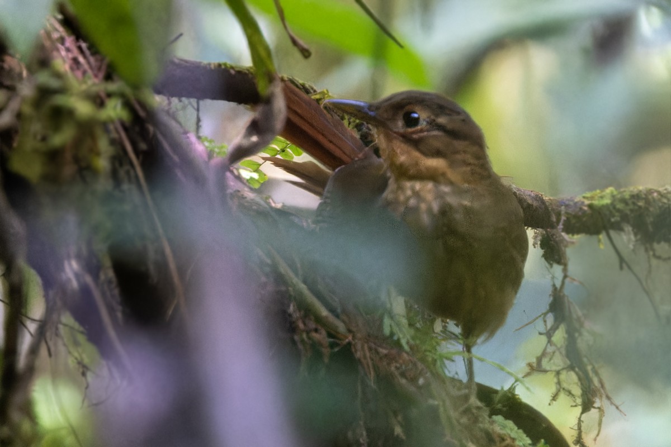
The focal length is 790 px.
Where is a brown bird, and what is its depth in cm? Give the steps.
Pixel: (449, 208)
Endpoints: (401, 93), (500, 326)
Size in the image = √((500 - 401)² + (326 - 93)²) = 253 px
Physical size ≈ 9.5 cm
Distance from the camera = focal length × physical size / size in the image = 790 × 9.5 / 253 = 29.7 cm
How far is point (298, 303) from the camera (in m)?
0.261
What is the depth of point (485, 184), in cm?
30.2
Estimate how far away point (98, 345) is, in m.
0.205
